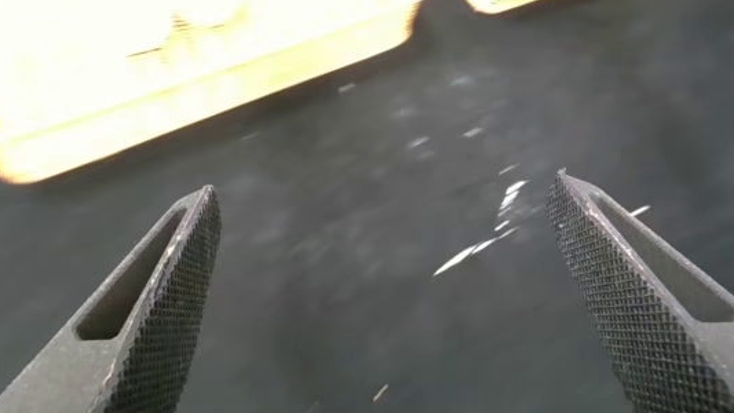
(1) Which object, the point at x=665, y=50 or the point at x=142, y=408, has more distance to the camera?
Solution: The point at x=665, y=50 is more distant.
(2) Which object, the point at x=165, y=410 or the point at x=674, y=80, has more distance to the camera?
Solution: The point at x=674, y=80 is more distant.
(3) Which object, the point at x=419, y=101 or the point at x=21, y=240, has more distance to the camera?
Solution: The point at x=419, y=101 is more distant.
